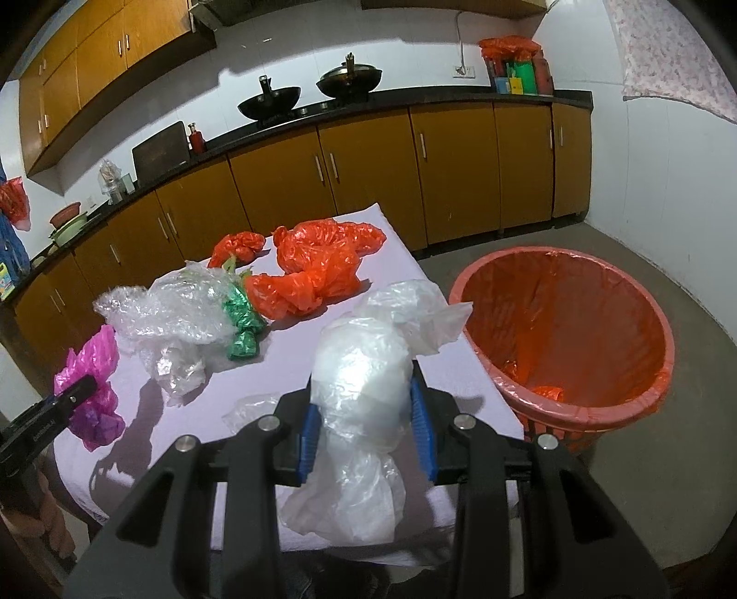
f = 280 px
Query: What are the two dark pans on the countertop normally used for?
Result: Cooking food
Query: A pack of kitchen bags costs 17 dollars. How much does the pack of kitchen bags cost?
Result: 17 dollars
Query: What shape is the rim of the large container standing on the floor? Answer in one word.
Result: Round
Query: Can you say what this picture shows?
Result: A gripper holds a whitish plastic bag over a cloth-covered table with other crumpled plastic bags, beside a large red bin in a kitchen with wooden cabinets.
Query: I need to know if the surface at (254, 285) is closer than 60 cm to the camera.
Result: yes
